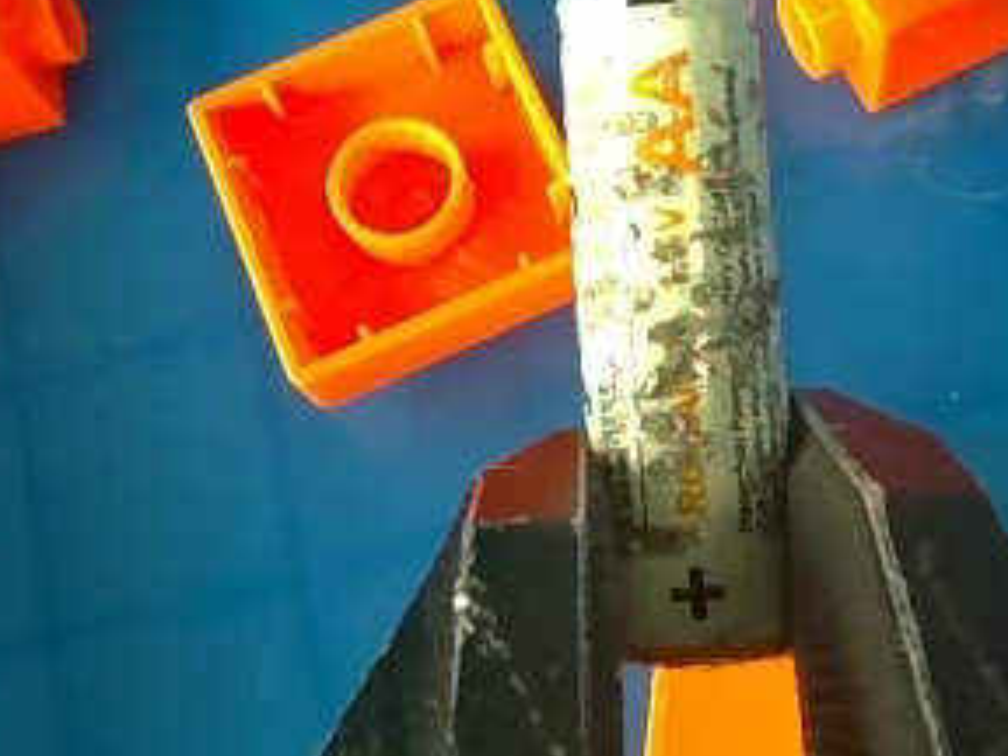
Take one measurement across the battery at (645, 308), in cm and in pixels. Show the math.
True span ≈ 1.4 cm
Endpoints: (574, 313), (777, 299)
Span in pixels = sqrt((777 - 574)^2 + (313 - 299)^2) = 203 px
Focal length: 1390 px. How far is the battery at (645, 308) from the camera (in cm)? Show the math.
Distance from the camera = focal length * true span / span in pixels = 1390 * 1.4 / 203 = 9.6 cm
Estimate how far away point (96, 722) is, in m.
0.130
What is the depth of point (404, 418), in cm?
13.4
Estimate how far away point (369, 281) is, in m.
0.132
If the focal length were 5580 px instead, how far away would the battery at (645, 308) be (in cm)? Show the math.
Distance from the camera = focal length * true span / span in pixels = 5580 * 1.4 / 203 = 38.5 cm
